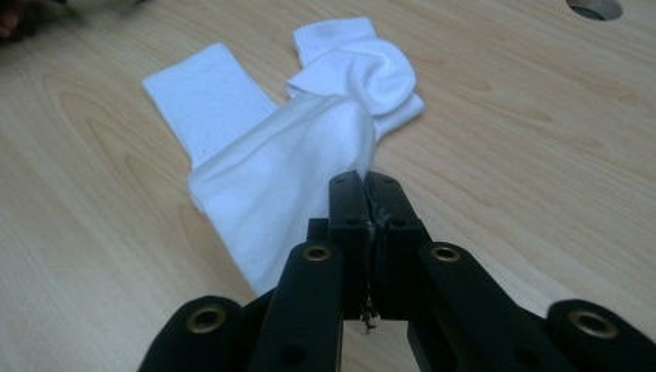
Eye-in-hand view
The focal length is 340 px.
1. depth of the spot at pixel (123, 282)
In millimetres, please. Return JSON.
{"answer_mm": 187}
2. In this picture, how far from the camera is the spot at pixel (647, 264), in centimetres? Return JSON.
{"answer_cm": 19.5}
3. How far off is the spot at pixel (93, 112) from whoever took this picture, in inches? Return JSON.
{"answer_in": 9.8}
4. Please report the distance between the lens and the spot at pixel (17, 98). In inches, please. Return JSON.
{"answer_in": 10.0}
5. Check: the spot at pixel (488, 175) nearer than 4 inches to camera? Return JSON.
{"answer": false}
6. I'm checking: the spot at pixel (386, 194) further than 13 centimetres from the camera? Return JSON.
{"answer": false}
